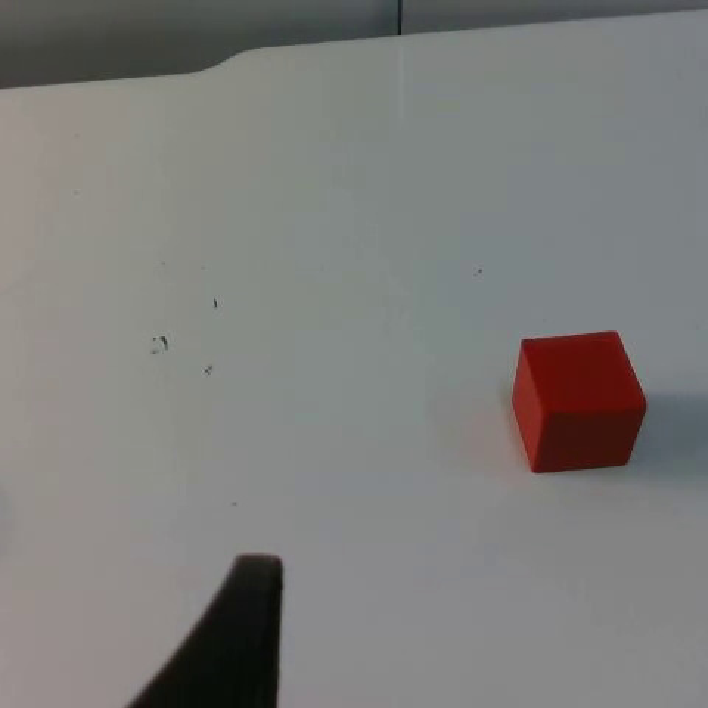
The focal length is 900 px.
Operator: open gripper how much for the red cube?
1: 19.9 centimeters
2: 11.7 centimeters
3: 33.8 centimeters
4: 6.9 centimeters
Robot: 4
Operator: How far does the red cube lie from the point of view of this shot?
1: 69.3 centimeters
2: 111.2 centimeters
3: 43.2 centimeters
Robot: 3
